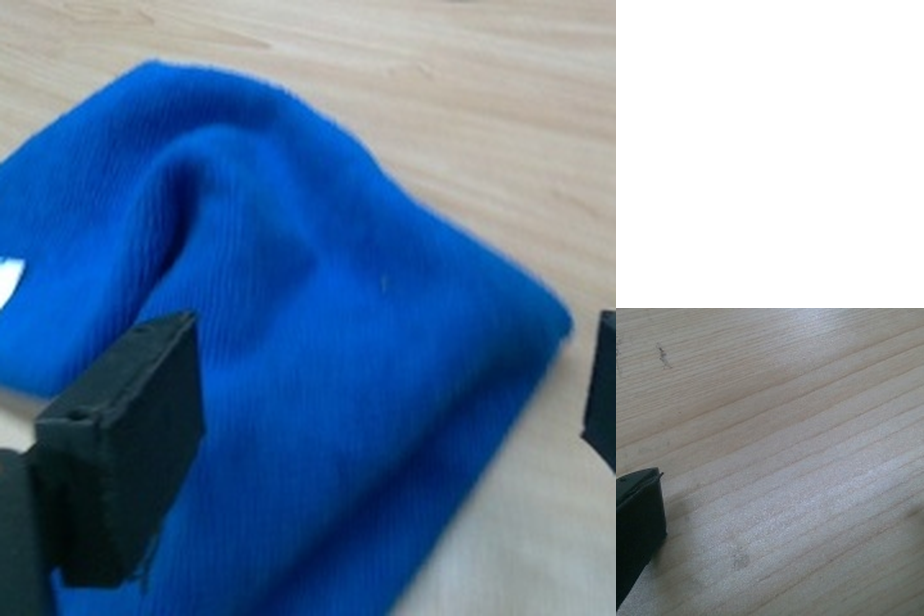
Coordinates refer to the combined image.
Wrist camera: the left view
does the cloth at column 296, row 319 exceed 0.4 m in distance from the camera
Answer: No
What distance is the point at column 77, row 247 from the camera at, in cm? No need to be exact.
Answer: 19 cm
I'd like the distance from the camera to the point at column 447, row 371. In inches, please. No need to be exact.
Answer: 6 in
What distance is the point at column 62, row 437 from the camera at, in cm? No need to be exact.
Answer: 7 cm
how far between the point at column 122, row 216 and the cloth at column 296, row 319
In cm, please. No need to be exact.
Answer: 7 cm
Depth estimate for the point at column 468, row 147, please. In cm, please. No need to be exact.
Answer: 22 cm
